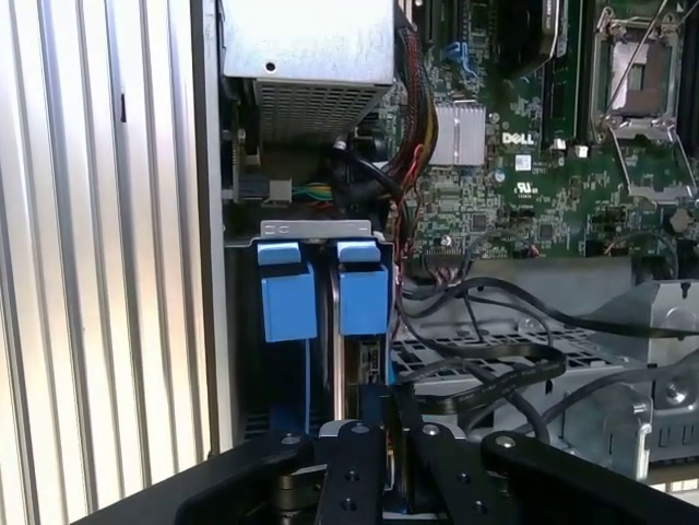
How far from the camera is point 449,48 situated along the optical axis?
0.993 feet

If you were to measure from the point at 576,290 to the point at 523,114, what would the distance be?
15.5cm

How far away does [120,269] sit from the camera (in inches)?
11.59

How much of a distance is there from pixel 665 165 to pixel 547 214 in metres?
0.117

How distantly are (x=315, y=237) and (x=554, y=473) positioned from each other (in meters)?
0.115

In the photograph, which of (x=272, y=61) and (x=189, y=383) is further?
(x=189, y=383)

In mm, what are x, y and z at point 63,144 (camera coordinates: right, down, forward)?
(-187, -81, 280)

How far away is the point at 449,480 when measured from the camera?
3.26 inches

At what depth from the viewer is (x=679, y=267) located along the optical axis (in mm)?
371

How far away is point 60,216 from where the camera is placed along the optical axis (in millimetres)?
283

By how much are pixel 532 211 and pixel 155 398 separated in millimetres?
312

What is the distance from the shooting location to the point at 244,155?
7.35 inches

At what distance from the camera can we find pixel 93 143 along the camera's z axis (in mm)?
285

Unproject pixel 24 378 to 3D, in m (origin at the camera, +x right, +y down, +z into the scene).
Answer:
(-0.217, 0.074, 0.286)

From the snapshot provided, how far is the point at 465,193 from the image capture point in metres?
0.325

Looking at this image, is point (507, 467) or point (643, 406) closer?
point (507, 467)

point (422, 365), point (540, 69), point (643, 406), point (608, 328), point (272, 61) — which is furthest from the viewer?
point (540, 69)

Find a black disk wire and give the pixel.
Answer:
[480, 369]
